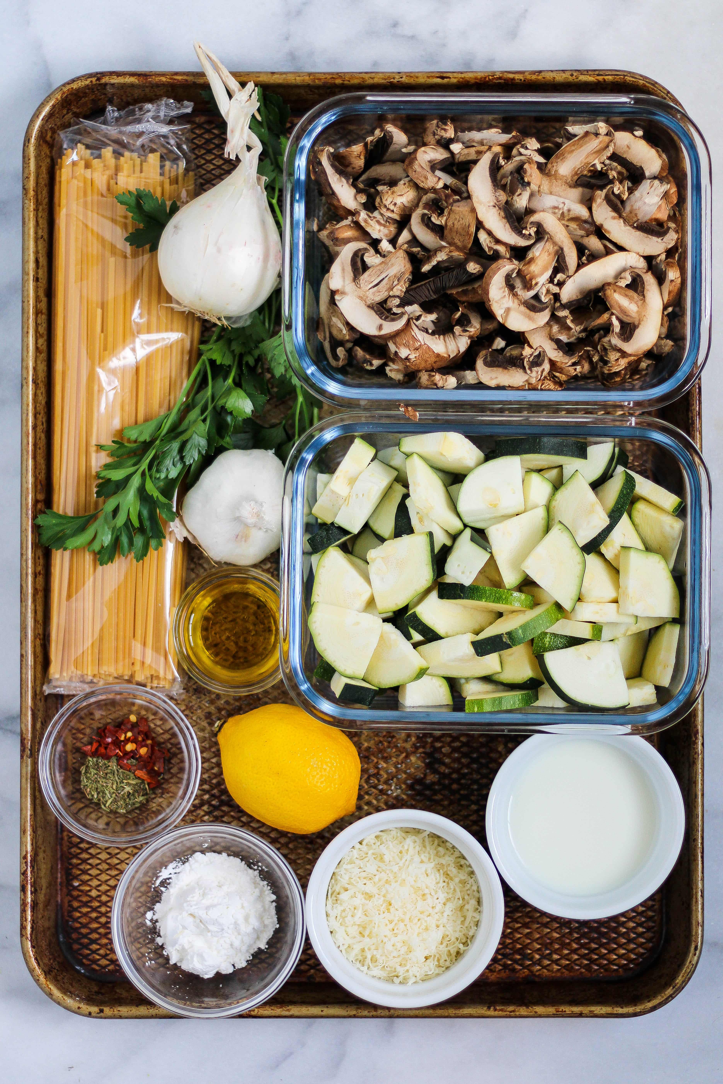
how long is the clear plastic pasta bag at [111, 385]
Report lengths in cm. Format: JSON
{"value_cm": 27.6}
The glass container of zucchini at [496, 572]: how wide (cm)? Format: JSON
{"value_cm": 18.9}
is the rusted metal baking tray at [391, 761] over 27 centimeters wide
Format: JSON
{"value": true}
For a two-finger grasp, how wide is the white ramekin at [457, 968] (cm)? Format: JSON
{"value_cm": 9.2}
How far is the white ramekin at [457, 968] from where the picture was taken (cm)? Format: JSON
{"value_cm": 52.0}
